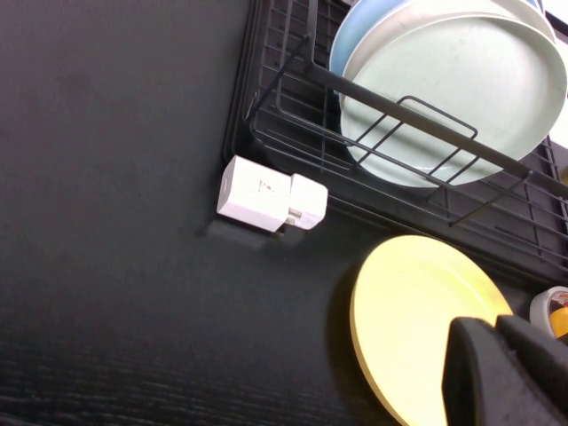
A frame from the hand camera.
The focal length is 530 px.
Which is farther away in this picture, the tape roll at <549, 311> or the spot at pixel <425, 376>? the tape roll at <549, 311>
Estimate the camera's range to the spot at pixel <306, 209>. about 46 centimetres
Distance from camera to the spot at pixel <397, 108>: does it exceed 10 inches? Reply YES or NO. YES
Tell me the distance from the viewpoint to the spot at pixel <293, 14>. about 60 centimetres
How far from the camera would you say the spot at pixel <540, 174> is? about 46 centimetres
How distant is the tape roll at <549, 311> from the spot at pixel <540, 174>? about 19 centimetres
